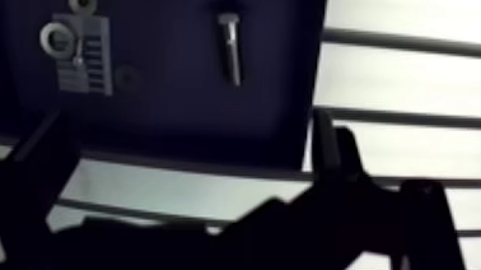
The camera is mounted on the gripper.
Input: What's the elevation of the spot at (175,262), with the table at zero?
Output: About 19.1 cm
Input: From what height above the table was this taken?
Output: About 25.3 cm
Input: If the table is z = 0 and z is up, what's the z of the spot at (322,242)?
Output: About 17.6 cm
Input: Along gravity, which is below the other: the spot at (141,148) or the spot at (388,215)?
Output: The spot at (141,148)
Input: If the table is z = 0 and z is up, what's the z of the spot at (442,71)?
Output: About 0.0 cm
